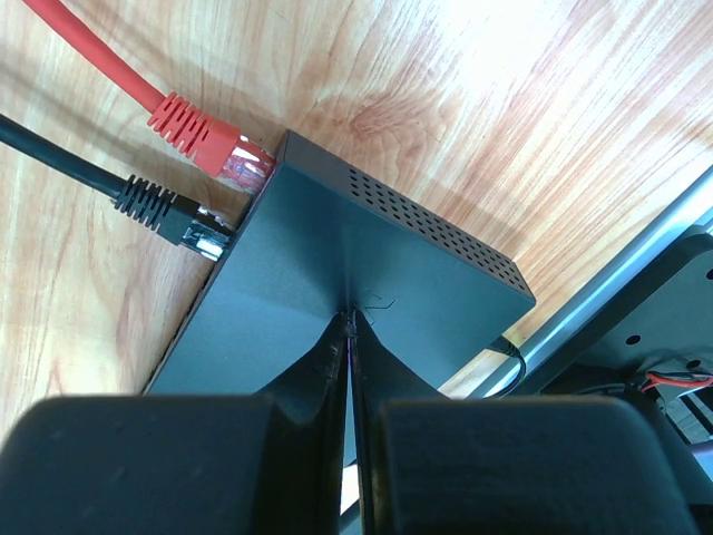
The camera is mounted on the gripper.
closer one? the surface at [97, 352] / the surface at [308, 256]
The surface at [308, 256].
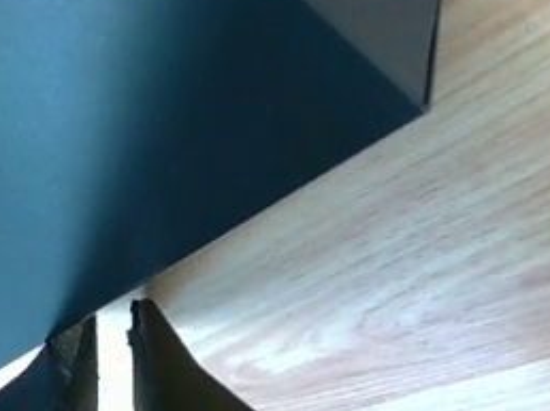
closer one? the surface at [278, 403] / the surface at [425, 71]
The surface at [425, 71].
